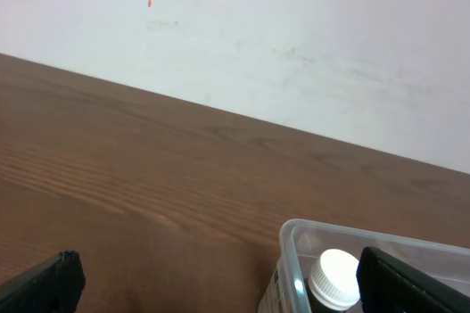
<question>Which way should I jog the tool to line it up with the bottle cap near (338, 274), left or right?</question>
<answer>Right</answer>
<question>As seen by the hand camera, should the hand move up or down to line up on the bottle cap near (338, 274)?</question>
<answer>Down</answer>
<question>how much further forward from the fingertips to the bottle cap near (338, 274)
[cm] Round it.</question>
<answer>5 cm</answer>
